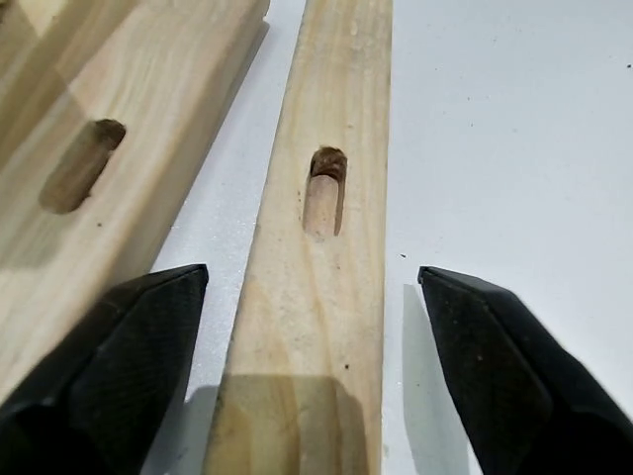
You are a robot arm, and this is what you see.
**From the camera, how far is pixel (226, 42)?**
11.6 cm

**How far off is pixel (61, 101) from whoever took this picture?**
9.7 cm

**Find the depth of pixel (192, 304).**
8.5 cm

**depth of pixel (347, 33)**
13.1 cm

**Pixel (348, 253) — depth?**
8.6 cm

